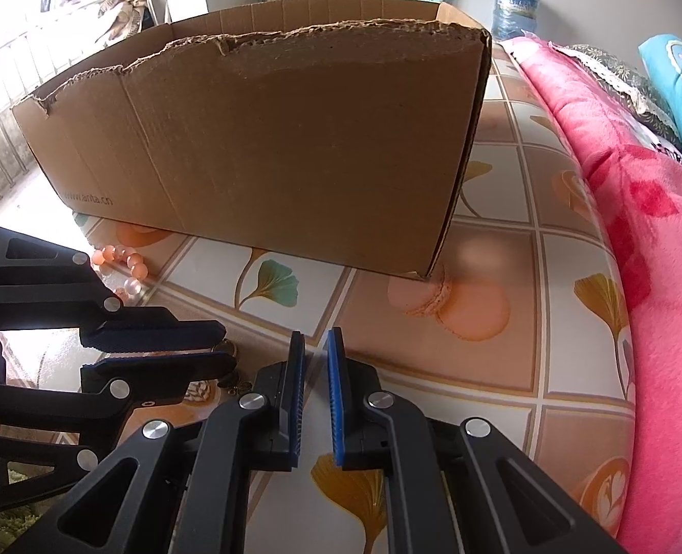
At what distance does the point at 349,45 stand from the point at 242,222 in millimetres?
103

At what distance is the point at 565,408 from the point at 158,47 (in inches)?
17.61

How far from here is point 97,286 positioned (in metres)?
0.097

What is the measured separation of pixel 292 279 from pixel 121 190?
0.124 metres

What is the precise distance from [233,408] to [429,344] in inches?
3.43

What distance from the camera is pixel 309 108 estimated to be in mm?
93

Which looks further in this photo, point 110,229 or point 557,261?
point 110,229

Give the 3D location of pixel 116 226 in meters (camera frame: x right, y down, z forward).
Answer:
(-0.161, -0.035, 0.182)

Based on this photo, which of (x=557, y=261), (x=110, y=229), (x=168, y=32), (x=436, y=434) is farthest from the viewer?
(x=168, y=32)

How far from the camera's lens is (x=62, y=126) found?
0.377 ft

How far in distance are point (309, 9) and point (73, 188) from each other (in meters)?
0.261

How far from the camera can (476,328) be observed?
132 millimetres

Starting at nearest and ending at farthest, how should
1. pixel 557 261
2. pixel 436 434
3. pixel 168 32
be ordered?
pixel 436 434, pixel 557 261, pixel 168 32

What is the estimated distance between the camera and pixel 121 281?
0.154 metres

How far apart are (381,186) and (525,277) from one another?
9.1cm

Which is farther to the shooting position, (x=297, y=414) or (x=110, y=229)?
(x=110, y=229)

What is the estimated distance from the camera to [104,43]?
1036mm

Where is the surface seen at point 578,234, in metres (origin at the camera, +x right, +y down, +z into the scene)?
(0.146, -0.024, 0.150)

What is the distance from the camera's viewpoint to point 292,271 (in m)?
0.157

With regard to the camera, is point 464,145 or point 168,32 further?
point 168,32

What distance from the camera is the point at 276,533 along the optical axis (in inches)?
3.36

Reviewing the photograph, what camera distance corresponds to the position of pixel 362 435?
0.245 ft

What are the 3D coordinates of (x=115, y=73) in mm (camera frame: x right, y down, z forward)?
(-93, -86, 86)
